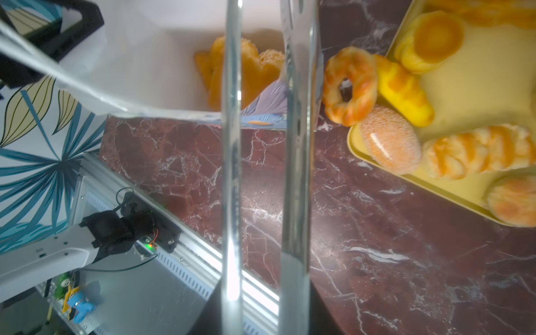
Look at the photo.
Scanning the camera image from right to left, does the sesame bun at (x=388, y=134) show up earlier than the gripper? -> yes
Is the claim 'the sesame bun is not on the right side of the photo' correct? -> no
